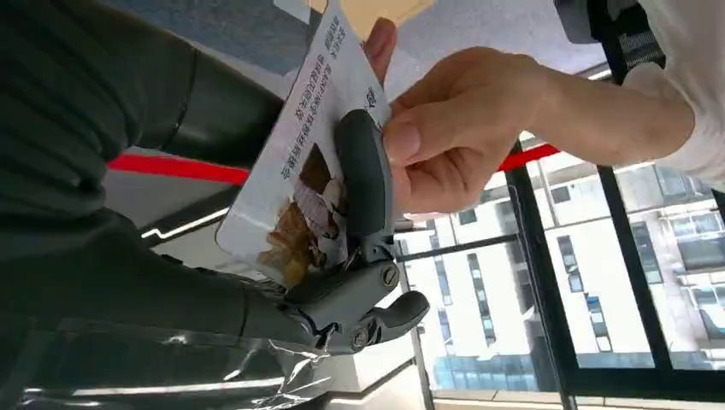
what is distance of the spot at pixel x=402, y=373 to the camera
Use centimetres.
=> 369.9
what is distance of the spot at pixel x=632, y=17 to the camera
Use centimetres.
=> 80.5
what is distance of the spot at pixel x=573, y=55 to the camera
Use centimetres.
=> 261.0
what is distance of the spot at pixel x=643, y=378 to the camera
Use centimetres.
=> 258.8
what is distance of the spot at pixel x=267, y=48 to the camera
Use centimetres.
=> 183.7
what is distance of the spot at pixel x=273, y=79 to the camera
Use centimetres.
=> 213.2
